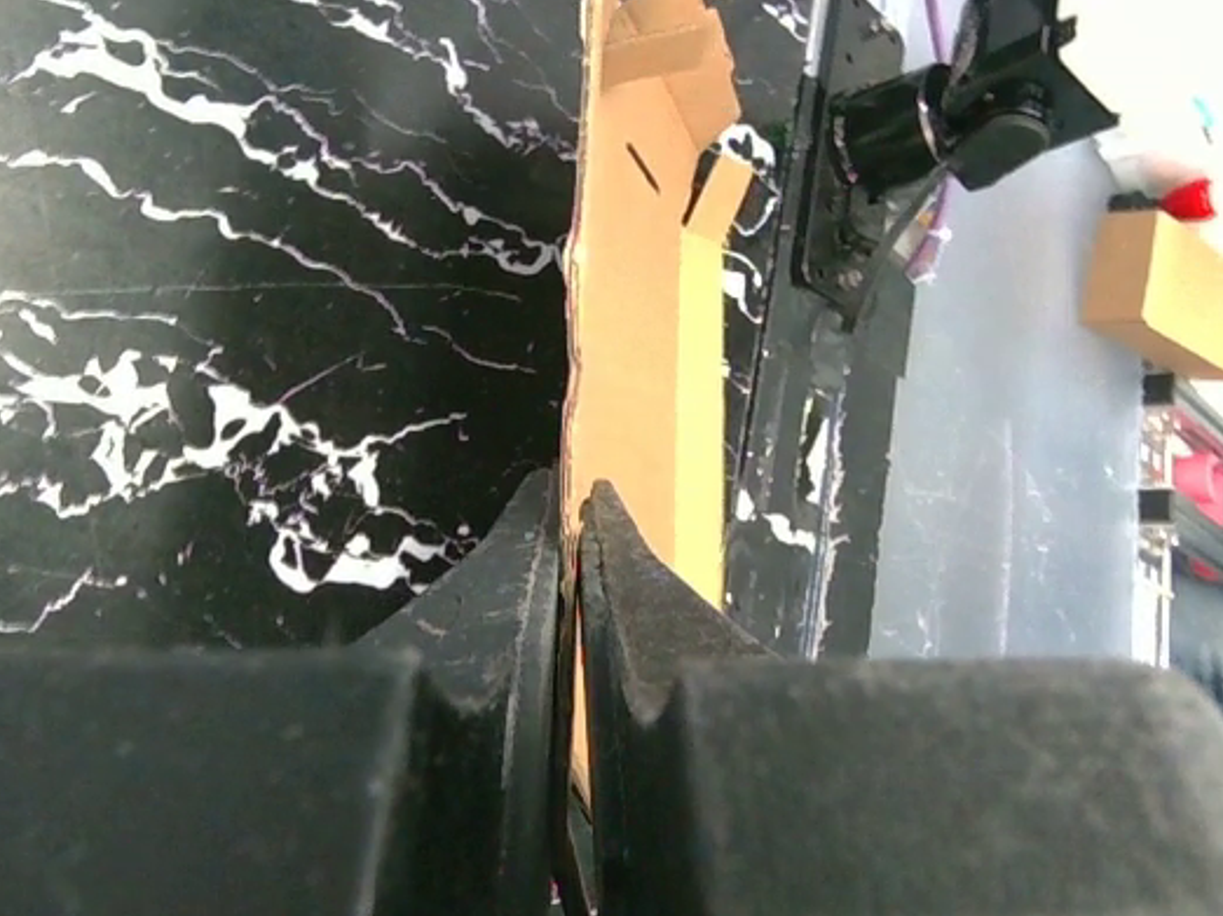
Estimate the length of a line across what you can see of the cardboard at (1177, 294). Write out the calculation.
Actual span ≈ 10.1 cm
Edges: (1144, 356), (1205, 242)
Span in the image = √((1205 − 1144)² + (356 − 242)²) = 129 px
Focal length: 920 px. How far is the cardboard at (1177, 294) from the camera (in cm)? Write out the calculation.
Depth = focal length × actual span / span in the image = 920 × 10.1 / 129 = 72.0 cm
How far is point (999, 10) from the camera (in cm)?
43.8
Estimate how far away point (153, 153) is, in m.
0.288
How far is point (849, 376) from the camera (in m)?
0.521
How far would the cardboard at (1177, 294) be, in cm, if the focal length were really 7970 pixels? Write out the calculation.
Depth = focal length × actual span / span in the image = 7970 × 10.1 / 129 = 624.0 cm
